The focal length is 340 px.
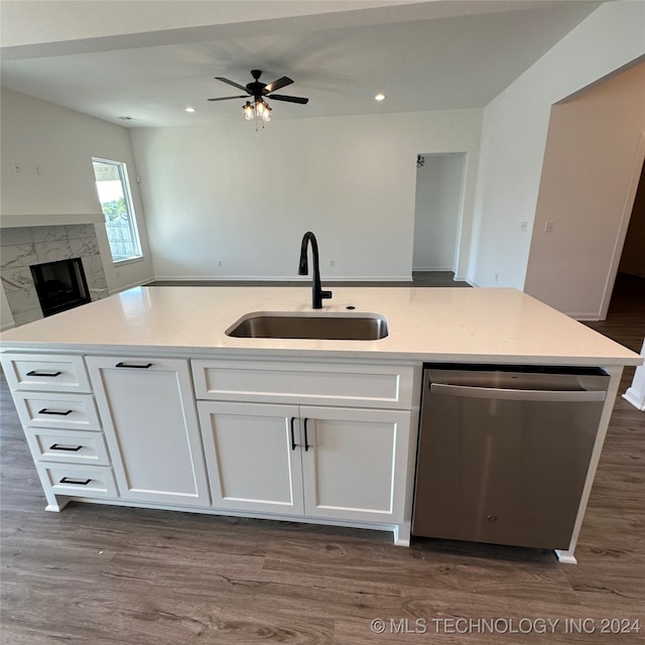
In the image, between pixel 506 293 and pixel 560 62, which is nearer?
pixel 506 293

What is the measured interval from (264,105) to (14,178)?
3.27 meters

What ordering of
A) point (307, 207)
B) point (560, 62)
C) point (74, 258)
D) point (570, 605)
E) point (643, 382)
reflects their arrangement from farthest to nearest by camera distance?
1. point (307, 207)
2. point (74, 258)
3. point (560, 62)
4. point (643, 382)
5. point (570, 605)

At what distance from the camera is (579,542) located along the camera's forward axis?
4.78ft

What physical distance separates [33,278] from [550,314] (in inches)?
224

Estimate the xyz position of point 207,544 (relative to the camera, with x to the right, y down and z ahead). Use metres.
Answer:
(-0.51, 0.98, 1.50)

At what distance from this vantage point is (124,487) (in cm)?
158

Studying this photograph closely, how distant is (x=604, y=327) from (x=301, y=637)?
442cm

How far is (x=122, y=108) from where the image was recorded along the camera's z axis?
508 centimetres

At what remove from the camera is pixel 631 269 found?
7090mm

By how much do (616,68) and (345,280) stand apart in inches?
177

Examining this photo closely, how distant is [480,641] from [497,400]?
0.80 meters

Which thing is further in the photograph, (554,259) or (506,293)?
(554,259)

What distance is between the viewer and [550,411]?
1.15 meters

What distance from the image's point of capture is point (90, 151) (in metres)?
5.44

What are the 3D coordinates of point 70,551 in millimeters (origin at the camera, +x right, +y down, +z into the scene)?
(-1107, 1005, 1497)

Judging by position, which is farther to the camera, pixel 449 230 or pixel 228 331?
pixel 449 230

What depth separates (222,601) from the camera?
1.28m

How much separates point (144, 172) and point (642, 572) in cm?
798

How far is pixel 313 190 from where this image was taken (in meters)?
6.21

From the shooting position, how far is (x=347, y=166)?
6020 mm

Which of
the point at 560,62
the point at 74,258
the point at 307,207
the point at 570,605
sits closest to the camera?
the point at 570,605

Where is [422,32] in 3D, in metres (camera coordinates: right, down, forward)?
(0.89, -2.57, 3.03)
